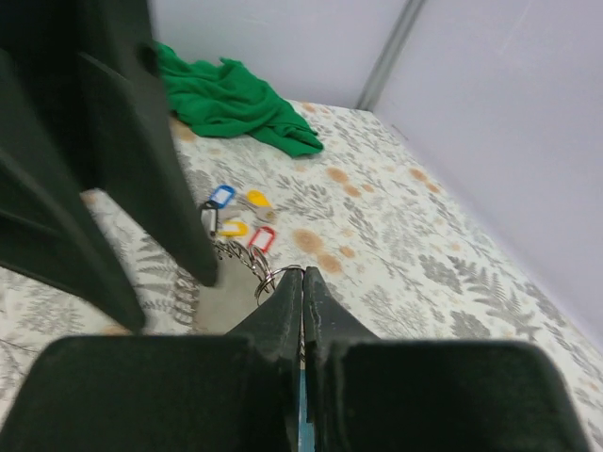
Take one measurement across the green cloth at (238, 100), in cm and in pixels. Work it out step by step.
Real size ~ 11.1 cm
Opposite edges: (231, 136), (246, 68)
Apparent size = sqrt((246 - 231)**2 + (136 - 68)**2) = 70 px
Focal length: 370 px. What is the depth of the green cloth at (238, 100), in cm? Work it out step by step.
Depth = focal length * real size / apparent size = 370 * 11.1 / 70 = 58.7 cm
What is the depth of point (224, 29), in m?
0.641
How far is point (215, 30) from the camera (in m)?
0.634
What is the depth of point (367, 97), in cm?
87.8
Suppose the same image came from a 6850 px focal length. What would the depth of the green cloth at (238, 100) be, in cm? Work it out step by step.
Depth = focal length * real size / apparent size = 6850 * 11.1 / 70 = 1086.2 cm
